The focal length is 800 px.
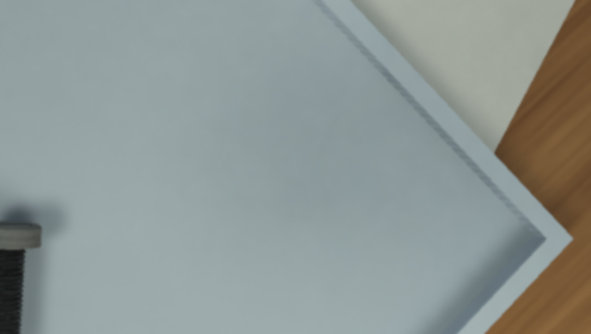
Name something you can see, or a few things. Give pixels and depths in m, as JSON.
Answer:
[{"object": "bolt", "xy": [8, 281], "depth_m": 0.201}, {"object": "tray", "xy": [69, 102], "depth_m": 0.213}]

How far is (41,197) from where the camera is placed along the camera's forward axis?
0.212m

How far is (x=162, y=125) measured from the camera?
0.717ft

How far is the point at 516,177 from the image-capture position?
0.799 ft

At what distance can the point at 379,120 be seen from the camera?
0.231m

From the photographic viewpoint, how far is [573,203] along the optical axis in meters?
0.247

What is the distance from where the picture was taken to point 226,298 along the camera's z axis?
0.224 metres

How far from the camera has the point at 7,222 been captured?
0.206 metres
